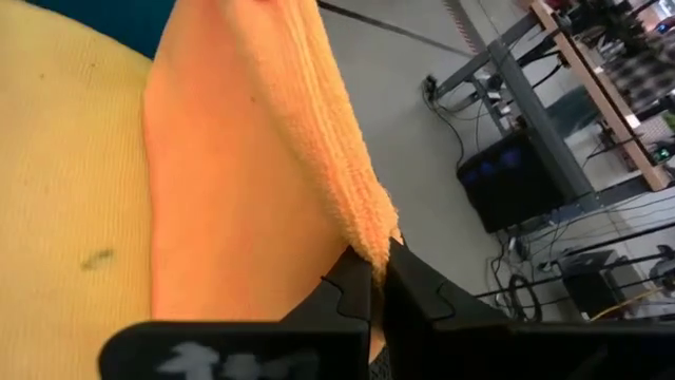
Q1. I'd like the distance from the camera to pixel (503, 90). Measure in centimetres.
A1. 244.2 centimetres.

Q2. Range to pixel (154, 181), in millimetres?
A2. 181 millimetres.

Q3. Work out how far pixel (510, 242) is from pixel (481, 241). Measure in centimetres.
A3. 27.5 centimetres.

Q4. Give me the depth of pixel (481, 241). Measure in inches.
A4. 81.8 inches.

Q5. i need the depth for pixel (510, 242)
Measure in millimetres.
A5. 2201 millimetres.

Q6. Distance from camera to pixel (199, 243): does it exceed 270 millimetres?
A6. No.

